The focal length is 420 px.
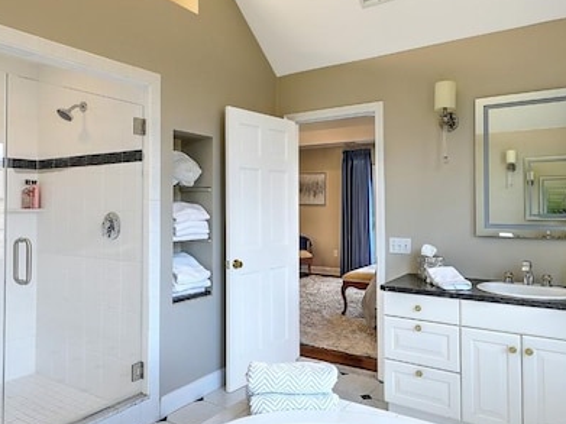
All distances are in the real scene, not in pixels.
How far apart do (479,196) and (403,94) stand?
910 mm

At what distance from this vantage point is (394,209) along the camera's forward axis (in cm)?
308

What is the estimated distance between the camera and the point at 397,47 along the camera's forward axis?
3021 millimetres

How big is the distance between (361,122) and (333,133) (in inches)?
20.1

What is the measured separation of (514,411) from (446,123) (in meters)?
1.75

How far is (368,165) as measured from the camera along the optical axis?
7.44 m

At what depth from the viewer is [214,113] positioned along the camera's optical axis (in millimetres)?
3029

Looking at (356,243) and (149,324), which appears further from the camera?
(356,243)

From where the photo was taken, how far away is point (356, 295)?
593 centimetres

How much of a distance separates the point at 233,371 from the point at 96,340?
3.15ft

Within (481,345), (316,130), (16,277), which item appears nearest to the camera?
(481,345)

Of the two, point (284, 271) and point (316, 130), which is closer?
point (284, 271)

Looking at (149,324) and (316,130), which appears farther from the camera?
(316,130)

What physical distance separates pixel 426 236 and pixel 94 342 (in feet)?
7.90

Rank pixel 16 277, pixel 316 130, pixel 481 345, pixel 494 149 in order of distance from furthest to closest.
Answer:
pixel 316 130
pixel 16 277
pixel 494 149
pixel 481 345

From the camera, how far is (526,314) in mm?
2179

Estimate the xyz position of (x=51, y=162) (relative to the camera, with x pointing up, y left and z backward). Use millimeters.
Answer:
(378, 1743, -3219)

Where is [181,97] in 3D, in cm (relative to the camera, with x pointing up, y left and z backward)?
(76, 67, -279)

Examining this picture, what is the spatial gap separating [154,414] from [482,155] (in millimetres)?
2648

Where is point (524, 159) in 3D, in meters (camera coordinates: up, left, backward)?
(0.33, -1.54, -2.63)

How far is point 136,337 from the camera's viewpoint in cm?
267

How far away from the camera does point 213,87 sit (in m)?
3.02

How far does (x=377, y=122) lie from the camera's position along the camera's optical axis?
3158 millimetres
